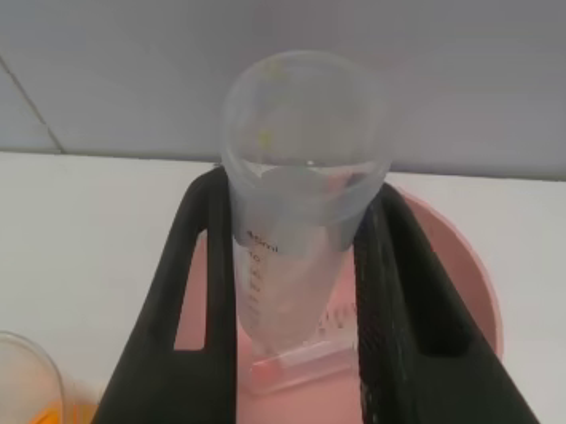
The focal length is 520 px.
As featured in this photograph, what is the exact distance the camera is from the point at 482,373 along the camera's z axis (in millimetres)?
78

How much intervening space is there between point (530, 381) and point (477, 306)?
8.0 centimetres

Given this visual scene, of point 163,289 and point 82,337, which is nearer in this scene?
point 163,289

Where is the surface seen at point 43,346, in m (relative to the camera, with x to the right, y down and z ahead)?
(-0.146, 0.082, 0.305)

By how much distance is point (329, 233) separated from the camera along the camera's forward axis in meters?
0.111

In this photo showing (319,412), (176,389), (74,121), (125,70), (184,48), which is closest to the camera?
(176,389)

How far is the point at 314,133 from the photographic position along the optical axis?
116mm

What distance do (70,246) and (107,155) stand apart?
0.079 m

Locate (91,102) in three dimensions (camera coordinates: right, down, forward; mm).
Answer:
(-128, -73, 338)

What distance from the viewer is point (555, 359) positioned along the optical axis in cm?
28.1

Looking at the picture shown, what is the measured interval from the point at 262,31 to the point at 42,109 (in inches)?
6.97

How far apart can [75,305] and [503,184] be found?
285mm

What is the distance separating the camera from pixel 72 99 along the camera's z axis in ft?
1.108

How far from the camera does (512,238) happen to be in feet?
1.059

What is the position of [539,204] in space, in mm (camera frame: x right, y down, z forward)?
(160, -4, 334)

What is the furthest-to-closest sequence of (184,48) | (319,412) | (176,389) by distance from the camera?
(184,48) > (319,412) > (176,389)

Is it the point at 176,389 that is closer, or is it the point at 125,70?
the point at 176,389

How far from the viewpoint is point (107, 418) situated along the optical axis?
0.070m

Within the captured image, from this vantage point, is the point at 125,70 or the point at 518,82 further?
the point at 125,70

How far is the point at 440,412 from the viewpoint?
72 mm

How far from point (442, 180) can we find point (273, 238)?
26.1 cm

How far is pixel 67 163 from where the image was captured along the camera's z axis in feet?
1.268
